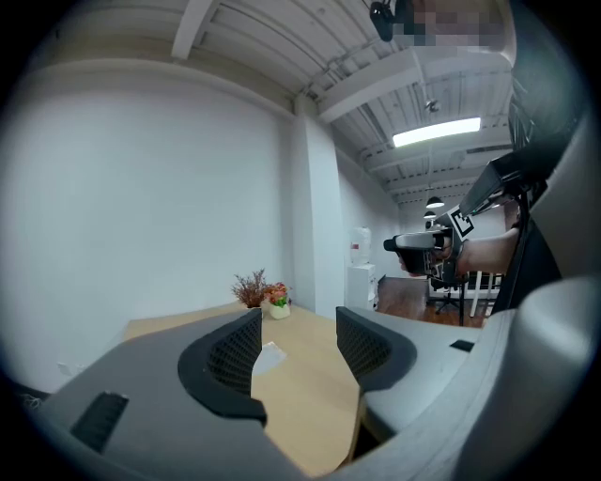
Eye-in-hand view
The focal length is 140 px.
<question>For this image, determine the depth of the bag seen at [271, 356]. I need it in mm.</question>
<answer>438 millimetres.</answer>
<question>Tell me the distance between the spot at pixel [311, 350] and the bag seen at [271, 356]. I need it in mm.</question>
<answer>152 millimetres.</answer>
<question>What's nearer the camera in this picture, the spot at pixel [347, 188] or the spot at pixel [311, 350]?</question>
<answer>The spot at pixel [311, 350].</answer>
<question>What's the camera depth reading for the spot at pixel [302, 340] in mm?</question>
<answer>536 millimetres.</answer>
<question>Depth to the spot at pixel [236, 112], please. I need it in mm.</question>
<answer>1010 millimetres.</answer>
